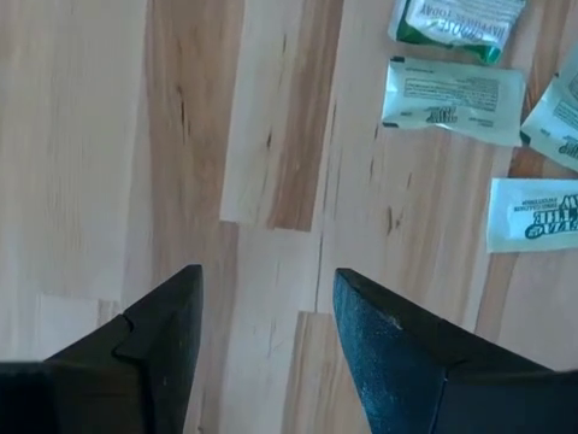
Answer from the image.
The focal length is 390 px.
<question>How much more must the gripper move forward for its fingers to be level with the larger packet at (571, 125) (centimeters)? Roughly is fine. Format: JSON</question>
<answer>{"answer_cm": 8}</answer>
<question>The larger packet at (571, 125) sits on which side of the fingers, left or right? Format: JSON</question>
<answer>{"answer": "right"}</answer>
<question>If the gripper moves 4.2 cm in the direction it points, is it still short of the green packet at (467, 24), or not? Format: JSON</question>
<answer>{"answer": true}</answer>
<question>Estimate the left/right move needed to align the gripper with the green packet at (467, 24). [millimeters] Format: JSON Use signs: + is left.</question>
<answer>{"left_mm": -91}</answer>
